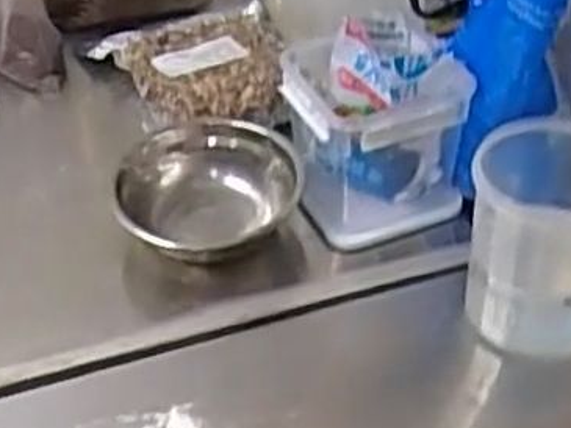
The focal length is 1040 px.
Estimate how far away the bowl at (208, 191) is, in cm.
81.2
